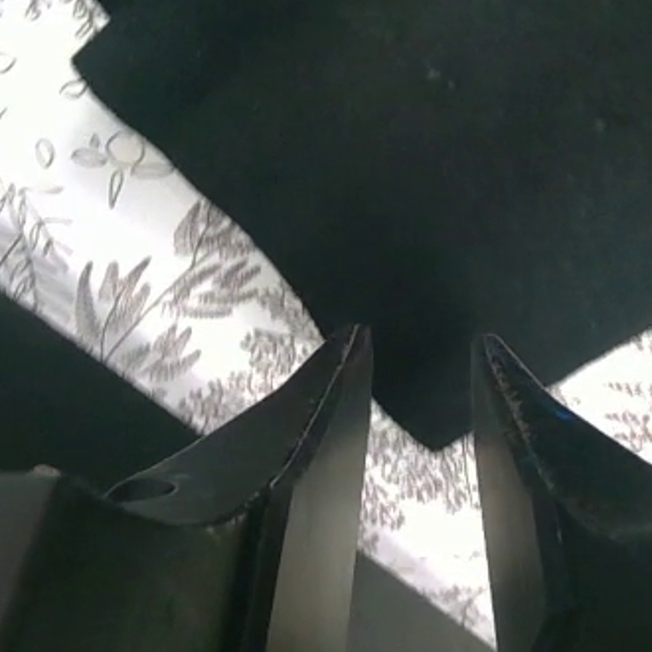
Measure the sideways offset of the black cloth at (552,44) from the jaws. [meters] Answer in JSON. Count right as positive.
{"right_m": 0.025}
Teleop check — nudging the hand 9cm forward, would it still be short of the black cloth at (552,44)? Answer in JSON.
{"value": false}
